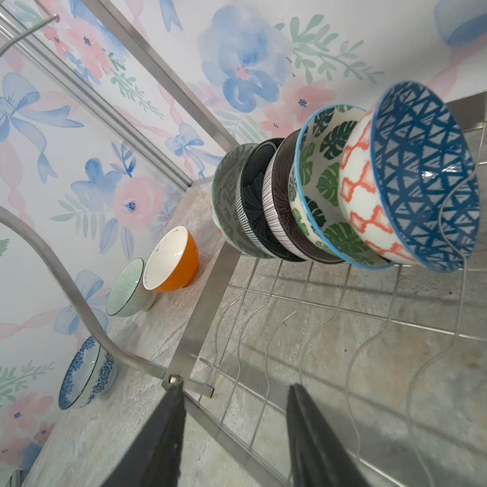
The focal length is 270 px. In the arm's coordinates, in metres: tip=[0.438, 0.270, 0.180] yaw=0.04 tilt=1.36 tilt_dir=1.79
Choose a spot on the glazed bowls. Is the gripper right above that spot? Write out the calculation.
Glazed bowls: pixel (423, 177)
Going straight down, the gripper lands at: (393, 473)
Gap right in the picture ~ 0.111 m
Gap up in the picture ~ 0.158 m
Picture right, in the arm's axes = (cos(yaw), sin(yaw)) = (cos(0.04), sin(0.04)) = (0.999, 0.040)
Picture up, in the arm's axes = (-sin(yaw), cos(yaw)) = (-0.040, 0.999)
Move = gap right * picture right + gap up * picture up = 0.111 * (0.999, 0.040) + 0.158 * (-0.040, 0.999) = (0.105, 0.162) m
New position = tip + move = (0.438, 0.270) + (0.105, 0.162) = (0.543, 0.432) m
Length of the move = sqrt(0.105**2 + 0.162**2) = 0.193 m
Lined up (within 0.02 m)? 0.193 >= 0.02, so no
